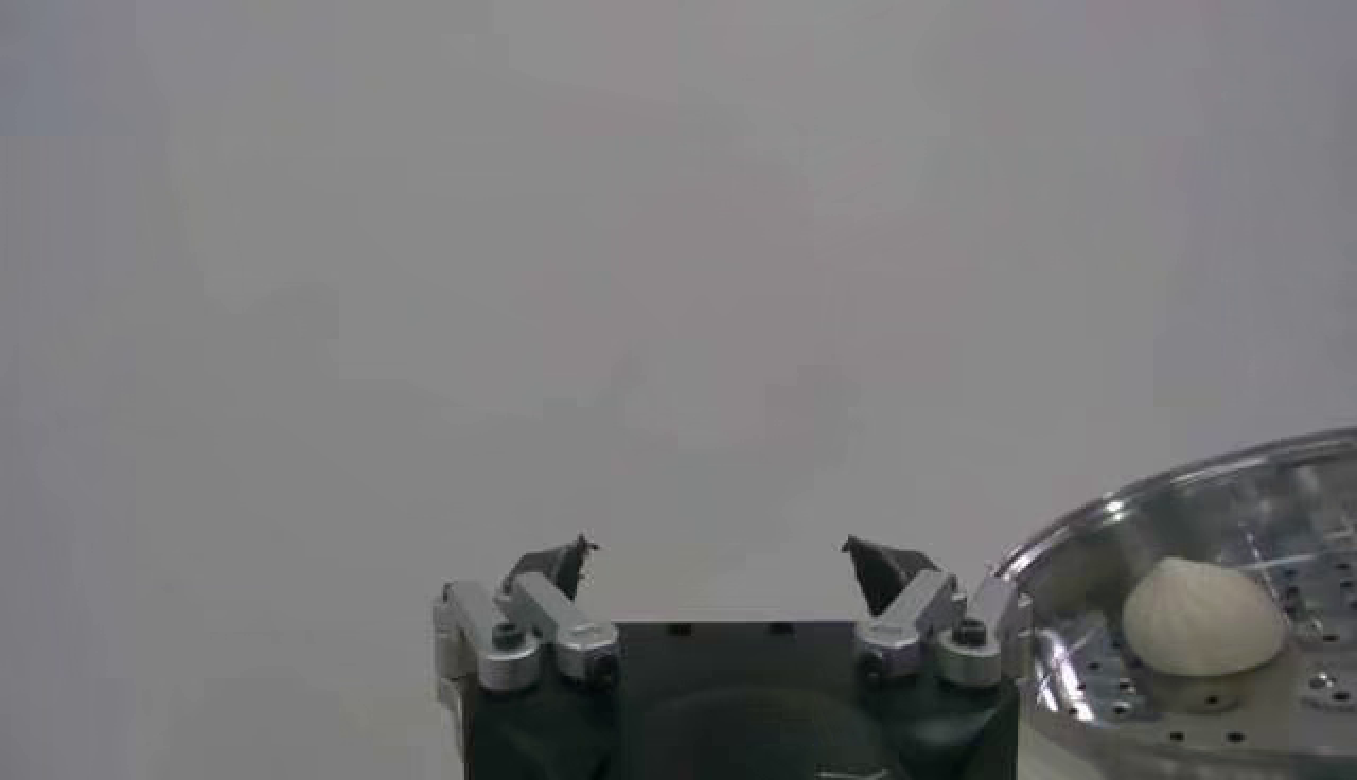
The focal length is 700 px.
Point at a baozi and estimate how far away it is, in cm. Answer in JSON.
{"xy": [1201, 613], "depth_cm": 38.2}
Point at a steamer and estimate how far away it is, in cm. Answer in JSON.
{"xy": [1188, 486], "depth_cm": 44.4}
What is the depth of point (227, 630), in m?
0.534
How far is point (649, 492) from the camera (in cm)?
56.1
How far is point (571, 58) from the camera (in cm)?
54.9
